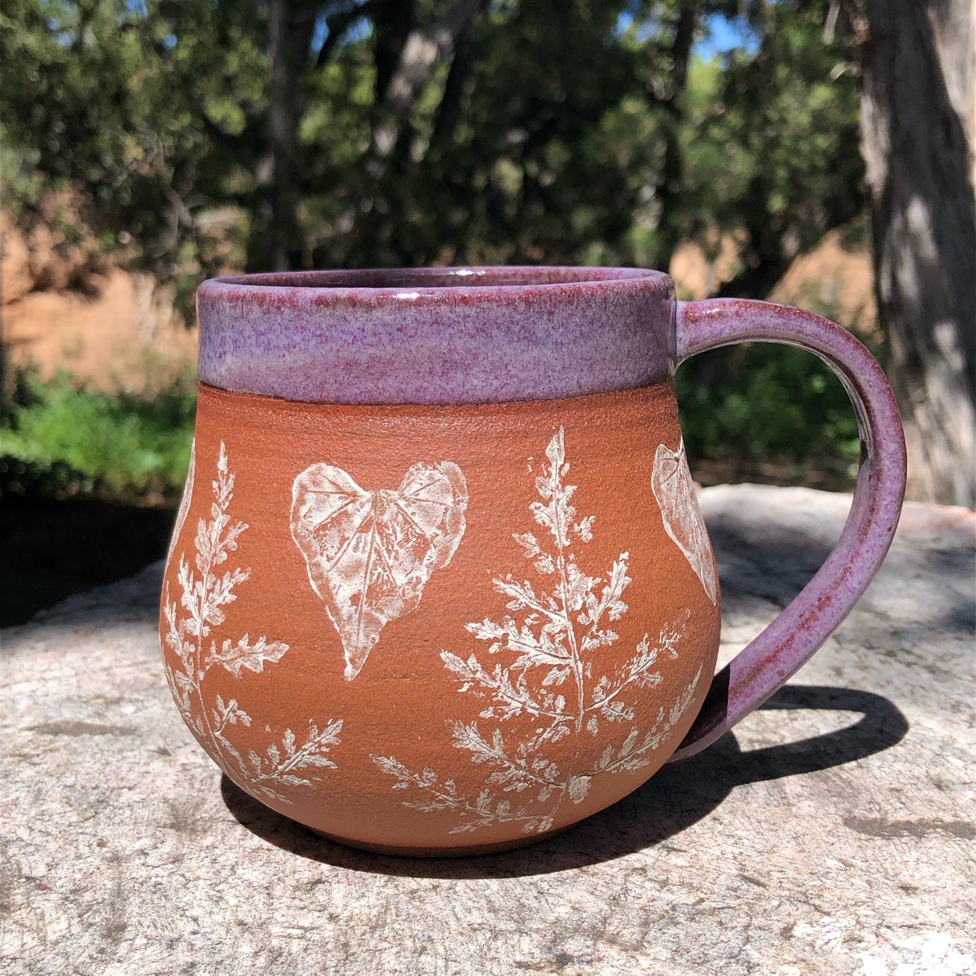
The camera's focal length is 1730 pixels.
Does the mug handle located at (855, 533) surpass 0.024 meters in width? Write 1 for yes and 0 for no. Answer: 1
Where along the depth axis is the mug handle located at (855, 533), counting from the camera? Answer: 0.316 meters
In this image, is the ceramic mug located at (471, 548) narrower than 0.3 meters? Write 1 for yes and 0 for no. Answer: 1
